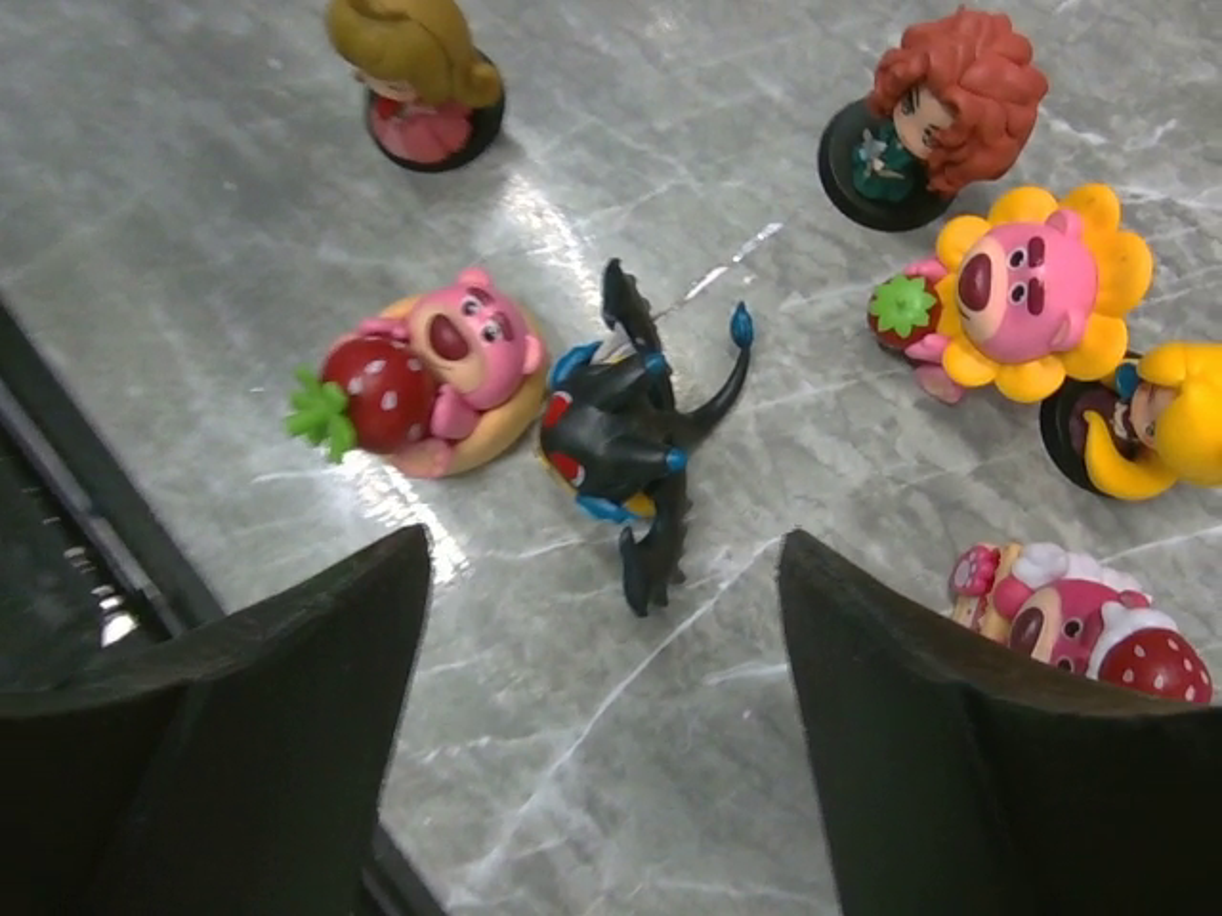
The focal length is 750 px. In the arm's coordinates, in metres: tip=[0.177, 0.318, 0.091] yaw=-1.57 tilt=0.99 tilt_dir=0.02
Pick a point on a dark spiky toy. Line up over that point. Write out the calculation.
Dark spiky toy: pixel (623, 428)
Where the gripper would land: (610, 546)
Error right in the image ≈ 0.004 m
Error up in the image ≈ 0.028 m
Image right, in the arm's axes = (cos(yaw), sin(yaw)) = (cos(-1.57), sin(-1.57)) = (0.001, -1.000)
Image up, in the arm's axes = (-sin(yaw), cos(yaw)) = (1.000, 0.001)
Move = error right × image right + error up × image up = 0.004 × (0.001, -1.000) + 0.028 × (1.000, 0.001) = (0.028, -0.004) m
New position = tip + move = (0.177, 0.318) + (0.028, -0.004) = (0.205, 0.314) m
Length of the move = √(0.028² + (-0.004)²) = 0.028 m
Lined up to begin with (within 0.02 m)? 0.028 ≥ 0.02, so no
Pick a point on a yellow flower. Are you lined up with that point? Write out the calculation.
Yellow flower: pixel (1020, 287)
Where the gripper would land: (610, 546)
Error right in the image ≈ 0.104 m
Error up in the image ≈ 0.065 m
Image right, in the arm's axes = (cos(yaw), sin(yaw)) = (cos(-1.57), sin(-1.57)) = (0.001, -1.000)
Image up, in the arm's axes = (-sin(yaw), cos(yaw)) = (1.000, 0.001)
Move = error right × image right + error up × image up = 0.104 × (0.001, -1.000) + 0.065 × (1.000, 0.001) = (0.065, -0.104) m
New position = tip + move = (0.177, 0.318) + (0.065, -0.104) = (0.242, 0.214) m
Length of the move = √(0.065² + (-0.104)²) = 0.123 m
Lined up (within 0.02 m)? 0.123 ≥ 0.02, so no
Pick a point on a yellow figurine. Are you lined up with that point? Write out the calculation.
Yellow figurine: pixel (1165, 420)
Where the gripper would land: (610, 546)
Error right in the image ≈ 0.137 m
Error up in the image ≈ 0.031 m
Image right, in the arm's axes = (cos(yaw), sin(yaw)) = (cos(-1.57), sin(-1.57)) = (0.001, -1.000)
Image up, in the arm's axes = (-sin(yaw), cos(yaw)) = (1.000, 0.001)
Move = error right × image right + error up × image up = 0.137 × (0.001, -1.000) + 0.031 × (1.000, 0.001) = (0.031, -0.137) m
New position = tip + move = (0.177, 0.318) + (0.031, -0.137) = (0.208, 0.181) m
Length of the move = √(0.031² + (-0.137)²) = 0.140 m
Lined up (within 0.02 m)? 0.140 ≥ 0.02, so no
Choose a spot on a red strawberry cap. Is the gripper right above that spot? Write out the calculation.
Red strawberry cap: pixel (1154, 665)
Where the gripper would land: (610, 546)
Error right in the image ≈ 0.119 m
Error up in the image ≈ -0.025 m
Image right, in the arm's axes = (cos(yaw), sin(yaw)) = (cos(-1.57), sin(-1.57)) = (0.001, -1.000)
Image up, in the arm's axes = (-sin(yaw), cos(yaw)) = (1.000, 0.001)
Move = error right × image right + error up × image up = 0.119 × (0.001, -1.000) + (-0.025) × (1.000, 0.001) = (-0.025, -0.119) m
New position = tip + move = (0.177, 0.318) + (-0.025, -0.119) = (0.152, 0.199) m
Length of the move = √((-0.025)² + (-0.119)²) = 0.122 m
Lined up (within 0.02 m)? 0.122 ≥ 0.02, so no
